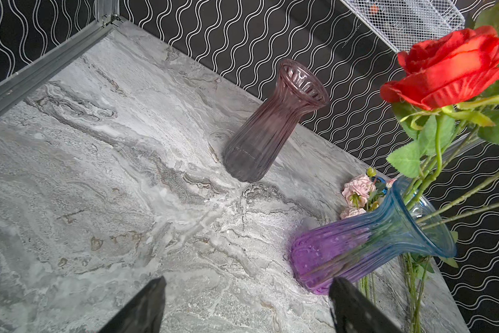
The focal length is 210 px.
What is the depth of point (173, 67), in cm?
54.2
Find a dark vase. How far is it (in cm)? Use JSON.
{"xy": [251, 151], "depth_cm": 39.1}
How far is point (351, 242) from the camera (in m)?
0.308
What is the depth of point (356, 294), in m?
0.082
